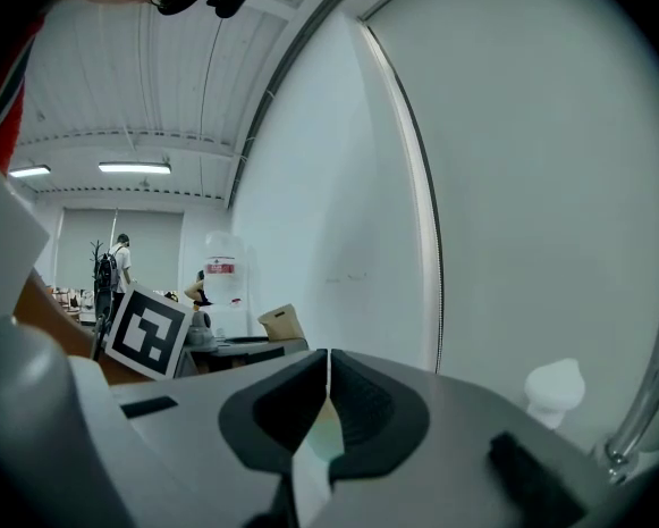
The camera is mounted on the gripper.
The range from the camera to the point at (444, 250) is 29.2 cm.
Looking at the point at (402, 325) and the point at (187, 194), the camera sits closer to the point at (402, 325).
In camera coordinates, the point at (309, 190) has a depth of 45.0 cm.
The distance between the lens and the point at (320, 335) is 36.7 cm.
